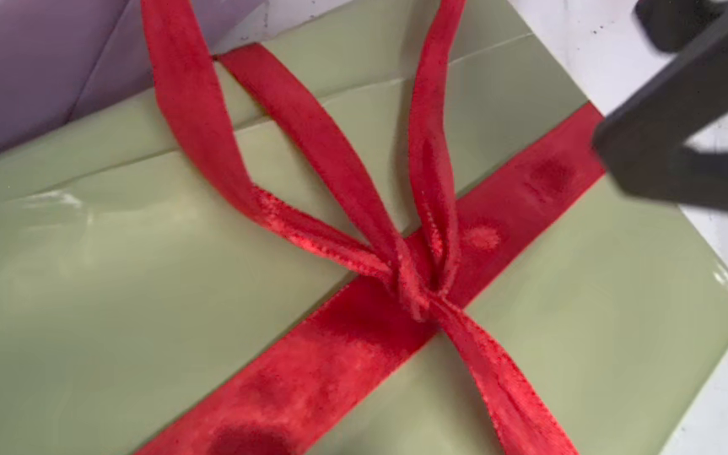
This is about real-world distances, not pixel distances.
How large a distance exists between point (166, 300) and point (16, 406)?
26 mm

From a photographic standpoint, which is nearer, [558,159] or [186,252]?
[186,252]

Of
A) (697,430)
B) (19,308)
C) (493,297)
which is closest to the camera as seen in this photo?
(19,308)

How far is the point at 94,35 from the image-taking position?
139mm

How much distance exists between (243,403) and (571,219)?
8.8 centimetres

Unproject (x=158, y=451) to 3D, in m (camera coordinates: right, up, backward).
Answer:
(-0.034, -0.034, -0.100)

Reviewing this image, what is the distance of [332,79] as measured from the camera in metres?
0.136

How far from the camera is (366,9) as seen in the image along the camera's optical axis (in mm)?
148

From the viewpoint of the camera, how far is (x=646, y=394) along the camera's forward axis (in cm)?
13.1

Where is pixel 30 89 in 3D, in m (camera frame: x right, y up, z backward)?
(-0.073, 0.029, -0.132)

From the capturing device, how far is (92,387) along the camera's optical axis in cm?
10.0

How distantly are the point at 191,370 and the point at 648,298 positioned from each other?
10.9 cm

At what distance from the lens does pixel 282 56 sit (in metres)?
0.135

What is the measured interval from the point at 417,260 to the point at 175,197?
0.051 m

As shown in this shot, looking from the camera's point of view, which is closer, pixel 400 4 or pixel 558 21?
pixel 400 4

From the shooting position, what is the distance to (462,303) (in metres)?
0.124

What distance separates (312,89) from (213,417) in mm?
69

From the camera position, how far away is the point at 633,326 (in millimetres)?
136

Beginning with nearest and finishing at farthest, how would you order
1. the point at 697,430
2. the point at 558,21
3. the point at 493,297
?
the point at 493,297, the point at 697,430, the point at 558,21

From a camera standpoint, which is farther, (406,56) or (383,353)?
(406,56)

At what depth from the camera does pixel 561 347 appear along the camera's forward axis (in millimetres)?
129

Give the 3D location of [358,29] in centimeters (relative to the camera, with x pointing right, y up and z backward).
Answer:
(-0.1, 4.8, -14.5)

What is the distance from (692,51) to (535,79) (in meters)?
0.071
